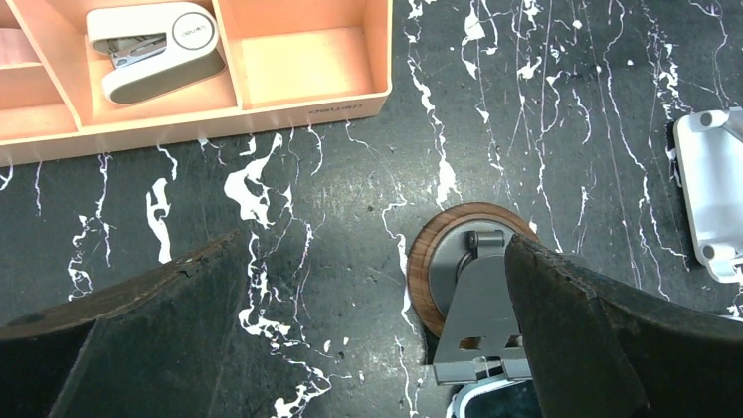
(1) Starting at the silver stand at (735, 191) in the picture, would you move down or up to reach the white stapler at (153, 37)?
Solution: up
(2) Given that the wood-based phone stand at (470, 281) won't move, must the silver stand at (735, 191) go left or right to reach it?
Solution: left
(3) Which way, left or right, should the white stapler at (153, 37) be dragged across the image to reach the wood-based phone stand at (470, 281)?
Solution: right
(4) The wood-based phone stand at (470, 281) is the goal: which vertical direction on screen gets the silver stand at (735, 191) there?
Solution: down
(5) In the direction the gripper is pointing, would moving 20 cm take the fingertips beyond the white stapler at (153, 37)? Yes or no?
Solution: Yes.
